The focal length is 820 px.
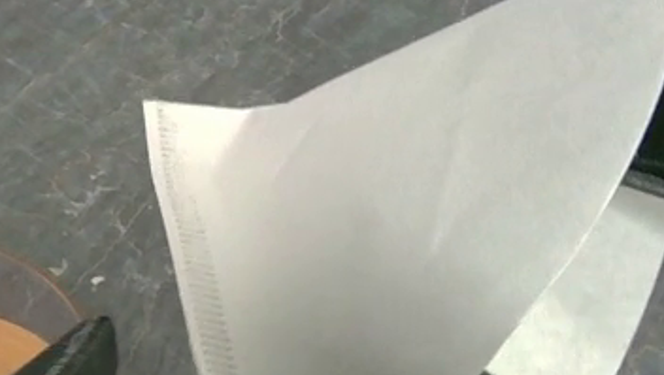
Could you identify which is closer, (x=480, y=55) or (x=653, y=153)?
(x=480, y=55)

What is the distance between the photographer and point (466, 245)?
11.9 centimetres

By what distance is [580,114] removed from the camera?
11.9 cm

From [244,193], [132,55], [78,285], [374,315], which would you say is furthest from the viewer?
[132,55]

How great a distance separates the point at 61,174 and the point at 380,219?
43.4 cm

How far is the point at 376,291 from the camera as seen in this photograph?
4.97 inches

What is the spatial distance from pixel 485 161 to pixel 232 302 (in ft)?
0.171

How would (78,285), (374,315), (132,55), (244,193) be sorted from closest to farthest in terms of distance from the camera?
(374,315) < (244,193) < (78,285) < (132,55)

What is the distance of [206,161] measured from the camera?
170 millimetres

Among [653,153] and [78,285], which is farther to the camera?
[78,285]

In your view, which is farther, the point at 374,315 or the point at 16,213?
the point at 16,213

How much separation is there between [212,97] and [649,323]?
1.168ft

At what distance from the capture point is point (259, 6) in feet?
2.141

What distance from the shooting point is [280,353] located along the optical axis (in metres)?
0.135

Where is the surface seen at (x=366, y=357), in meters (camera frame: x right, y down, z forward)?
(0.005, 0.026, 0.125)

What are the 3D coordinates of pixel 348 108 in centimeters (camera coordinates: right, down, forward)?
(0.2, -1.4, 15.2)

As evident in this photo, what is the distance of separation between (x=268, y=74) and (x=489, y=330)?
0.521 m

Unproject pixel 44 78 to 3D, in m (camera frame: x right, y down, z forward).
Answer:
(-0.202, -0.076, 0.557)

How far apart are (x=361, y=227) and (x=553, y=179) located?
0.104 feet

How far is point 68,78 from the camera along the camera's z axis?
56.3 centimetres

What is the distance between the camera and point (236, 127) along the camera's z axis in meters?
0.176

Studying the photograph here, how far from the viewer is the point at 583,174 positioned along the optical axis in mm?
115

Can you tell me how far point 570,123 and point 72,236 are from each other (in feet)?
1.421
